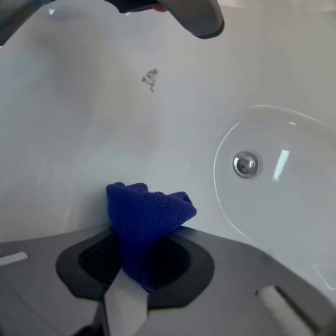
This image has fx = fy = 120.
(1) What's the camera depth reading for the bunched blue cloth @ (147,211)?
Solution: 7.9 centimetres
(2) how far away is the spot at (162,201) from the camera in this shot
Solution: 8.5 centimetres
(3) How far is the spot at (171,199) from where the picture was taken?
Solution: 8.9 centimetres
(4) What's the range from the camera to the spot at (168,220)?
Solution: 8.1 centimetres
(5) Is the spot at (162,212) nearer the camera than the spot at (245,158), or is it the reverse?
Solution: the spot at (162,212)
(6) What is the depth value of the spot at (56,248)?
Solution: 3.9 centimetres
(7) Camera distance of the spot at (99,255)?
Solution: 5.8 centimetres
(8) how far is it the bunched blue cloth @ (147,211) to the spot at (245,158)
Solution: 29.4 centimetres
